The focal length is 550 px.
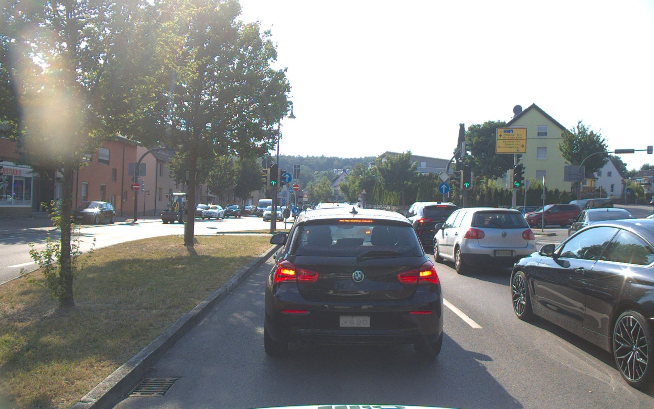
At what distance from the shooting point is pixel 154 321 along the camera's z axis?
635 cm

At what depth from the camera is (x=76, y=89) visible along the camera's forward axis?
22.1ft

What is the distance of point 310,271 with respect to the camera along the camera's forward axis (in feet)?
16.0

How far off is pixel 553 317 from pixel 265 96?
11452mm

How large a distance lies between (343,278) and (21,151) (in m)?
36.5

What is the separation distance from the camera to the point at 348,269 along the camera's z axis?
486 cm

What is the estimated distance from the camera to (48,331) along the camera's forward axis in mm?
5822

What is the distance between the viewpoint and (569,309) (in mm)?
7625

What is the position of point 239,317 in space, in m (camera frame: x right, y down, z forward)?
(-1.24, 1.48, 7.31)

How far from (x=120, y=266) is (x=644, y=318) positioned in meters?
10.4

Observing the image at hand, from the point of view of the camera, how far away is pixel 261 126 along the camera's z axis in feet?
52.1

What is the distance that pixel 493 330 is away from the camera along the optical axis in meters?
6.77

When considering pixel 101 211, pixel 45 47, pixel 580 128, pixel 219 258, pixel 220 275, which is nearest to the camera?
pixel 45 47

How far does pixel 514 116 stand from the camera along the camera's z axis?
7013 cm

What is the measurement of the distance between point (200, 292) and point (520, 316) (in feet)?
15.5

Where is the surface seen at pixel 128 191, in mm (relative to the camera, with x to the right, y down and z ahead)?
(-20033, -894, 54129)

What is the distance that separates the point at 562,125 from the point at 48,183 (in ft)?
188

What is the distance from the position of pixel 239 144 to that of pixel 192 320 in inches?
403

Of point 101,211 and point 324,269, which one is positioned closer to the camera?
point 324,269

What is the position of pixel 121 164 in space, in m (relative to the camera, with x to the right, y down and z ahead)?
(-19.96, -3.31, 51.93)

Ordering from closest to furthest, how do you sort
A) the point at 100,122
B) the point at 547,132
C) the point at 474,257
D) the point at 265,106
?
the point at 100,122 < the point at 474,257 < the point at 265,106 < the point at 547,132

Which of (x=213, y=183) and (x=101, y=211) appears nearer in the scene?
(x=101, y=211)

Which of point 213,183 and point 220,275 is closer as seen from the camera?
point 220,275
